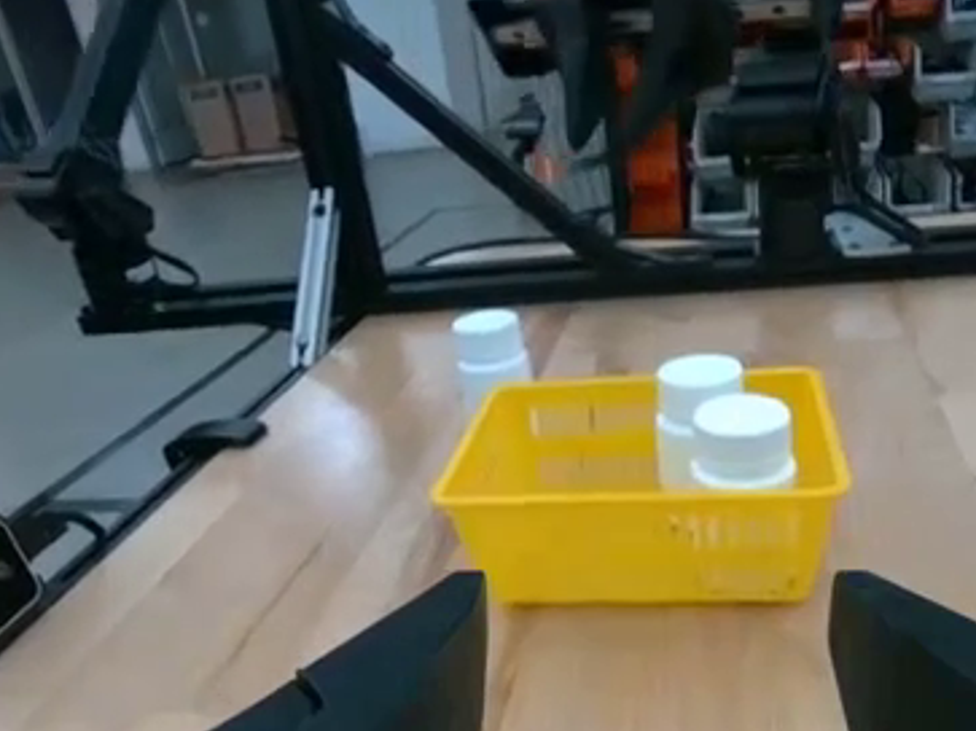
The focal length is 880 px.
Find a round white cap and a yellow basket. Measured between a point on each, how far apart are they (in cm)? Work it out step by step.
Round white cap: at (703, 374), depth ≈ 36.1 cm
Yellow basket: at (576, 536), depth ≈ 33.1 cm
Difference in the image plane ≈ 8.3 cm
Depth difference = 36.1 - 33.1 = 3.0 cm
Distance = sqrt(difference in the image plane^2 + depth difference^2) = sqrt(8.3^2 + 3.0^2) = 8.8 cm
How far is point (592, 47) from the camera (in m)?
0.441
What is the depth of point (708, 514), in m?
0.316
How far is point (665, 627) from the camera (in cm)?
33.7
